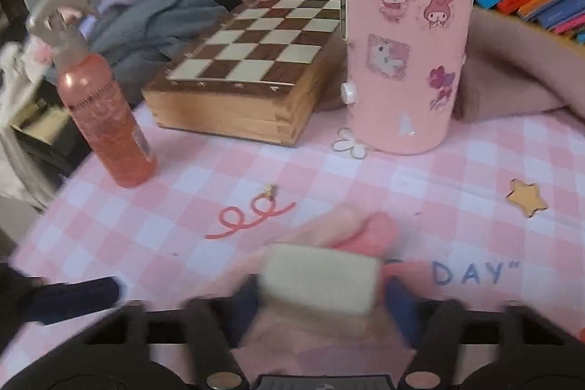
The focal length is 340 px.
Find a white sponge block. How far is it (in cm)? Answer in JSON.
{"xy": [320, 281], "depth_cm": 13.7}
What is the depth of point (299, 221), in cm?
22.5
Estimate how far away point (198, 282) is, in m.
0.202
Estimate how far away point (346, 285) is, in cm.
13.5
